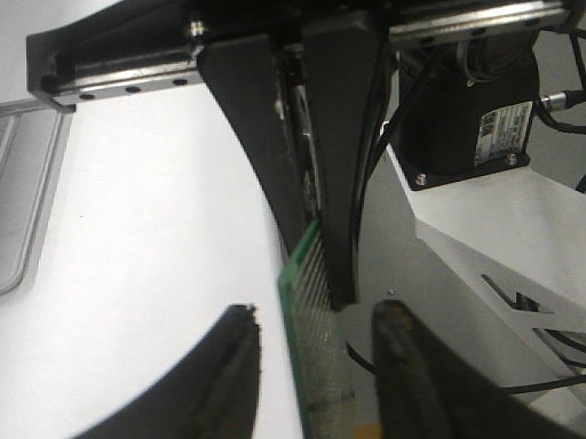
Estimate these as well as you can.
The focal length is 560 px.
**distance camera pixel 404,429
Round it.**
The camera sees pixel 404,429 at a depth of 10 cm.

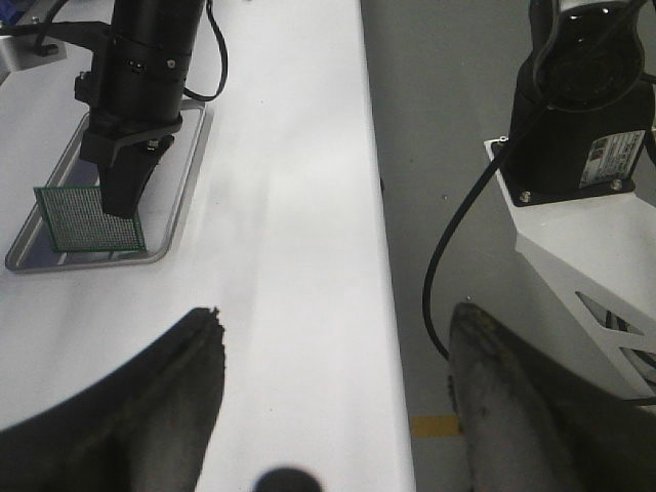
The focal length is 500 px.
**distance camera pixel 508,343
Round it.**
The camera sees pixel 508,343 at a depth of 9 cm.

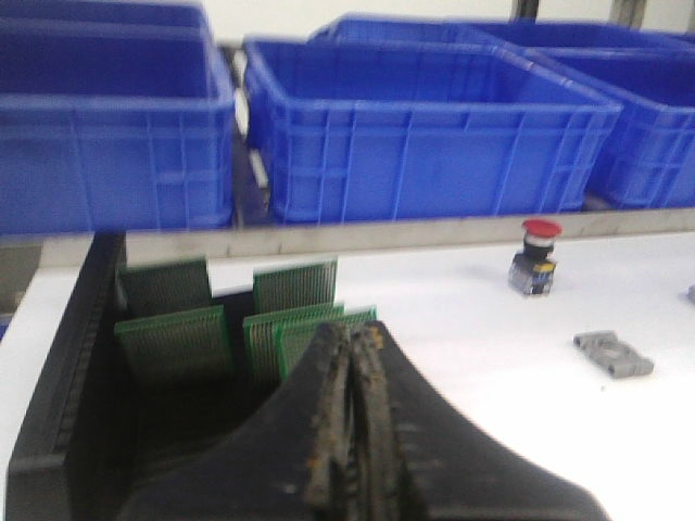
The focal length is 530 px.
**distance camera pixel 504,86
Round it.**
The camera sees pixel 504,86 at a depth of 89 cm.

